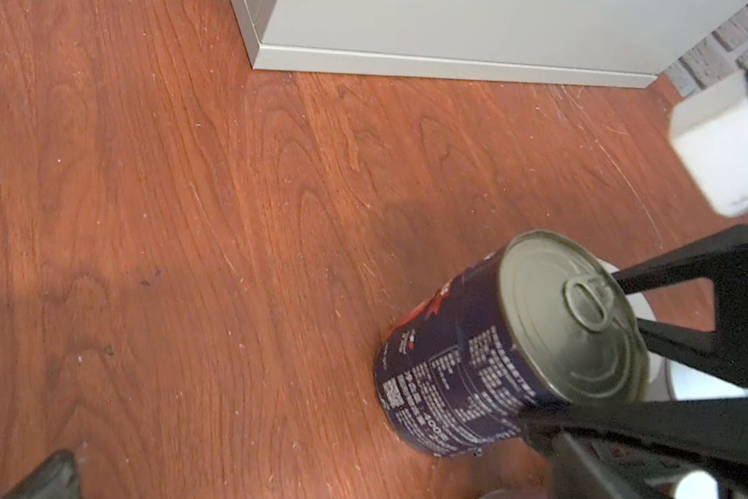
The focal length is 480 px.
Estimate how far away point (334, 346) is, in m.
0.27
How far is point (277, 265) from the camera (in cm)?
27.6
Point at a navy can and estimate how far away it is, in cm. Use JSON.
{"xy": [524, 336], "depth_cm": 18.1}
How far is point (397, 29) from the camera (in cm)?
36.2
